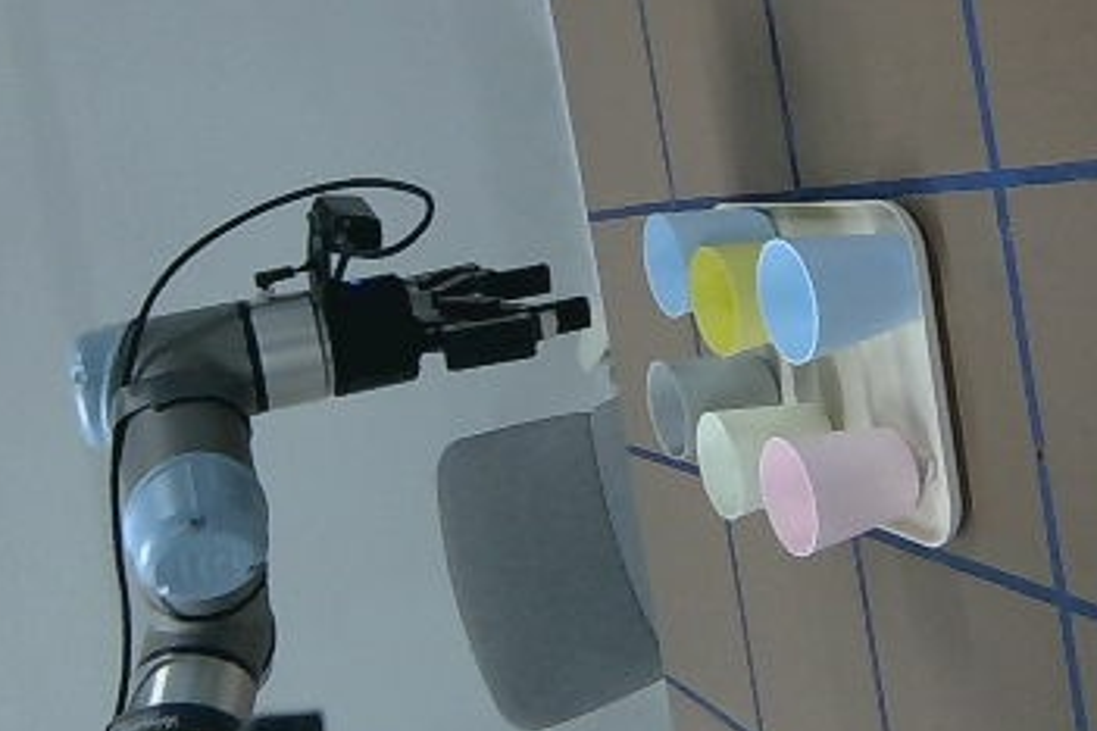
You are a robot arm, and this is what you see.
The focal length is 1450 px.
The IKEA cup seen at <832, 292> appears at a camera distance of 850 mm.
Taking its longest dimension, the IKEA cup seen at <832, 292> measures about 98 mm.
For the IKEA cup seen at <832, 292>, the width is 65 mm.
